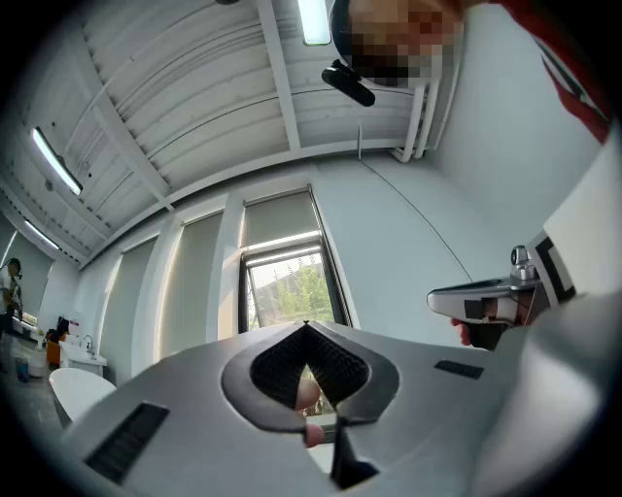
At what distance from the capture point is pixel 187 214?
56.69 inches

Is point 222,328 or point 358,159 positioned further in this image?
point 358,159

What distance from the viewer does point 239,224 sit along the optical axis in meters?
1.305

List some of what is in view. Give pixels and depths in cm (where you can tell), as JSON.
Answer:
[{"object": "window", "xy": [289, 291]}, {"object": "pale screen", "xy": [280, 215], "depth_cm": 136.6}]

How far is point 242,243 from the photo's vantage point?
1255 mm

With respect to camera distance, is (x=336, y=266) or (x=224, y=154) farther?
(x=224, y=154)

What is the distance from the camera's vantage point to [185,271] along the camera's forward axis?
118.1cm

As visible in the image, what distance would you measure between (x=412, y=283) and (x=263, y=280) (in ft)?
3.757

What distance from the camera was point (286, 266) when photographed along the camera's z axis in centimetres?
130.8

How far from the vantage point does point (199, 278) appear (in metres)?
1.118

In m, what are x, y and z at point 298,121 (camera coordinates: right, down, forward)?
(-0.100, -1.242, 1.164)

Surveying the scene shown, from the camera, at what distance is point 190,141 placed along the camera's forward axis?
105.1cm

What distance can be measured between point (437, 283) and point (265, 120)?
1.883 metres

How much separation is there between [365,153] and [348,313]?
1.706 m

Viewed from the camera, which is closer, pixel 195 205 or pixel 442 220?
pixel 442 220

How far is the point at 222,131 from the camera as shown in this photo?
1085mm

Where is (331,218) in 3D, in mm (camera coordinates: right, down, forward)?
(157, -210, 999)

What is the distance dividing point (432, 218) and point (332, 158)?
1.180 meters
